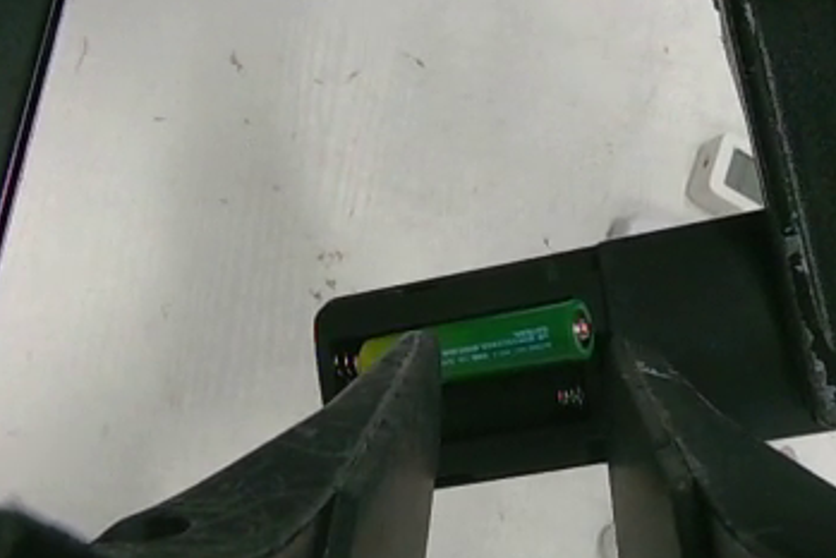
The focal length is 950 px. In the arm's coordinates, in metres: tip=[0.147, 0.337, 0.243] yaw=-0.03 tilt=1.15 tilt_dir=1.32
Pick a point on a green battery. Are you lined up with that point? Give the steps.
Green battery: pixel (540, 336)
Where the gripper would land, going straight down: (489, 368)
Offset right in the image ~ 0.007 m
Offset up in the image ~ 0.005 m
Image right, in the arm's axes = (cos(yaw), sin(yaw)) = (cos(-0.03), sin(-0.03)) = (1.000, -0.030)
Image up, in the arm's axes = (-sin(yaw), cos(yaw)) = (0.030, 1.000)
Move = offset right * image right + offset up * image up = 0.007 * (1.000, -0.030) + 0.005 * (0.030, 1.000) = (0.007, 0.005) m
Goal = tip + move = (0.147, 0.337) + (0.007, 0.005) = (0.154, 0.342) m
Distance to move = sqrt(0.007**2 + 0.005**2) = 0.009 m
Lined up (within 0.02 m)? 0.009 < 0.02, so yes
